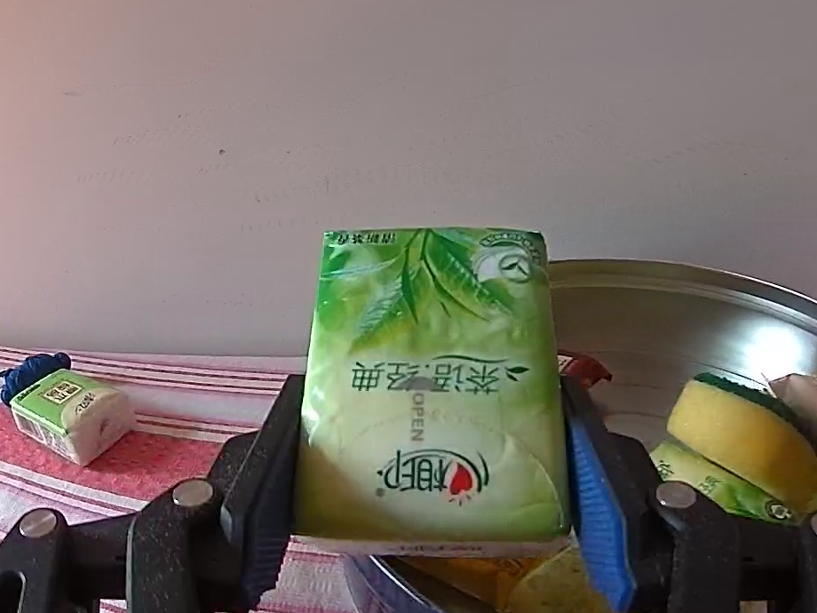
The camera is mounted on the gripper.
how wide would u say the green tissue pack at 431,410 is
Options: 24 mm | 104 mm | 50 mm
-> 50 mm
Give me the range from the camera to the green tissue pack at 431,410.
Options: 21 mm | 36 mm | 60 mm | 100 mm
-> 100 mm
